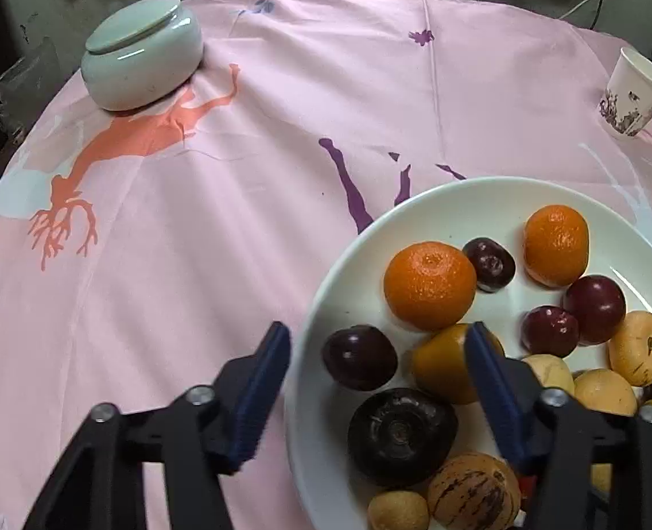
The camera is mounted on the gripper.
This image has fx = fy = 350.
**Question:** which of the spot at (496, 66) and the spot at (271, 223) does the camera see from farther away
Tell me briefly.
**Answer:** The spot at (496, 66) is farther.

**Question:** How far from the pink tablecloth located at (273, 113) is the spot at (583, 62) (millimetres)? Tell me briefly.
**Answer:** 399 millimeters

**Question:** The pink tablecloth located at (273, 113) or the spot at (583, 62), which one's closer? Tell me briefly.
**Answer:** Going with the pink tablecloth located at (273, 113).

**Question:** How far into the scene is the spot at (140, 323), counting from the camera (millimetres)? Tell me briefly.
**Answer:** 192 millimeters from the camera.

**Question:** What's the 3D distance the spot at (140, 323) to the spot at (379, 392) (millimetres)? Tell me briefly.
**Answer:** Close to 144 millimeters.

**Question:** Identify whichever of the spot at (524, 195) and the spot at (288, 140) lies farther from the camera. Tell me briefly.
**Answer:** The more distant is the spot at (288, 140).

